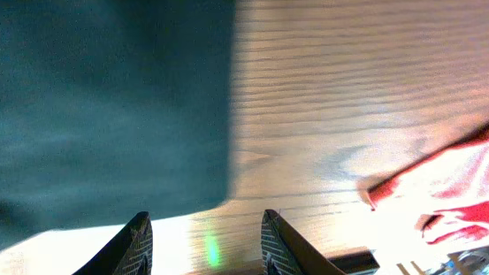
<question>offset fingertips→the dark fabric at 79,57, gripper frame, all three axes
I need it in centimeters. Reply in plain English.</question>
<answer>5.9 cm left, 4.6 cm up and 6.2 cm forward in the hand's frame.</answer>
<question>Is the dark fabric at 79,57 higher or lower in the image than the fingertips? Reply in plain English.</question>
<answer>The dark fabric at 79,57 is higher in the image.</answer>
